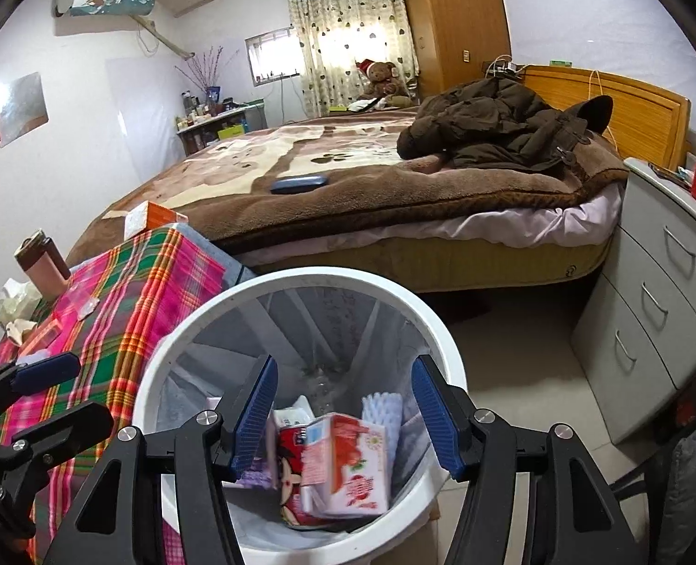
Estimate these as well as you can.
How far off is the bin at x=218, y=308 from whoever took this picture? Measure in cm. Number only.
24.6
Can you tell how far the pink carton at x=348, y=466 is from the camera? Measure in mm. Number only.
156
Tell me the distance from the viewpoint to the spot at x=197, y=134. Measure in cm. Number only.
207.5
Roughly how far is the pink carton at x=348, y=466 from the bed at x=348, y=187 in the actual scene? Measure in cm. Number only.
49.1
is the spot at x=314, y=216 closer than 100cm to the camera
Yep.
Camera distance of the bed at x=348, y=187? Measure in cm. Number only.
54.2
